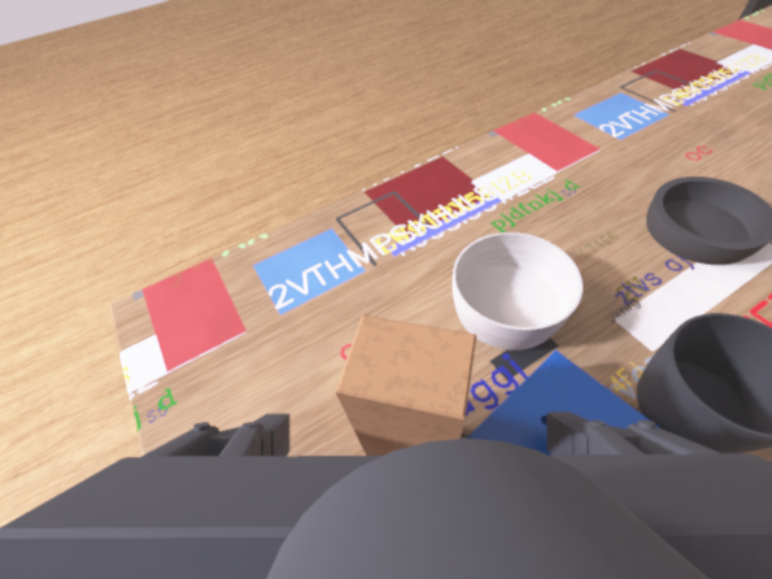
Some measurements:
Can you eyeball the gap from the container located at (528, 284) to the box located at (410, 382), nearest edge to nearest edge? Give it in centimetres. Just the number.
4.4
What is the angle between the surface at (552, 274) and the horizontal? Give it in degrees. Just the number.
80
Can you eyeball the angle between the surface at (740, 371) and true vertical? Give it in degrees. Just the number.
8
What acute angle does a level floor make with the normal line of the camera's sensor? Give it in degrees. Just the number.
52
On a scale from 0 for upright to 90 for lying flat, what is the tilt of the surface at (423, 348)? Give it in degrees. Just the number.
90
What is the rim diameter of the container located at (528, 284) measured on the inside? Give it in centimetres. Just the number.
6.2
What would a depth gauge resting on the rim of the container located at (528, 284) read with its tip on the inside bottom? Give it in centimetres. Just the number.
2.3
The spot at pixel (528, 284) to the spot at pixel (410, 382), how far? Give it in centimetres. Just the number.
14.2
